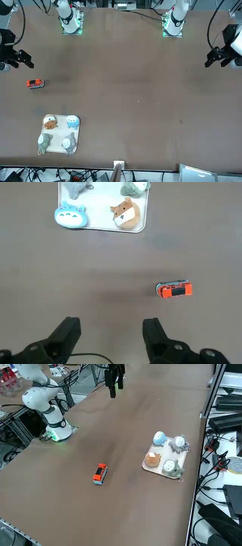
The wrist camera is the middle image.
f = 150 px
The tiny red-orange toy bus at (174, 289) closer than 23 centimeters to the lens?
No

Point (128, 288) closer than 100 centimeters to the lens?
Yes

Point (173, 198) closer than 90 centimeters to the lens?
Yes

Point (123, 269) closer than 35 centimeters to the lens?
No

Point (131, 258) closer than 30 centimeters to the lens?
No

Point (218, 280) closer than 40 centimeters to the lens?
No

